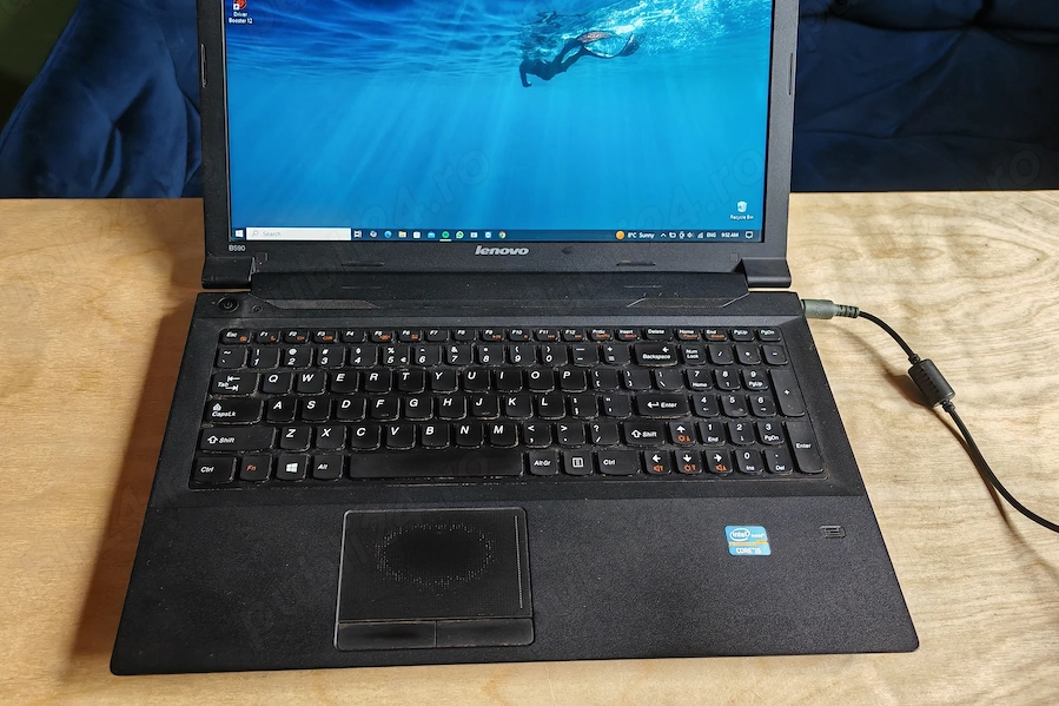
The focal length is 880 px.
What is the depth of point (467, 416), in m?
0.50
